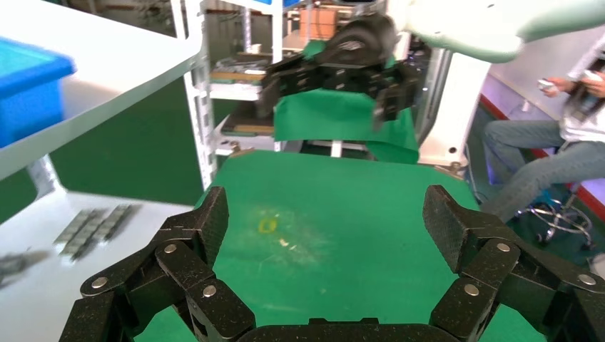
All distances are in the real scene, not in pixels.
The straight-line distance between the spot at x=228, y=140 and the spot at x=309, y=117 is 0.64 m.
The straight-line distance between the spot at x=368, y=28 and the spot at x=540, y=72 is 2.96 m.
The straight-line distance between the spot at x=279, y=266 and the spot at x=577, y=223 is 2.21 m.
Between the spot at x=368, y=28 and the spot at x=309, y=117, the one that lies farther from the camera is the spot at x=309, y=117.
The distance from the camera to the spot at x=540, y=72 is 2.53 m.
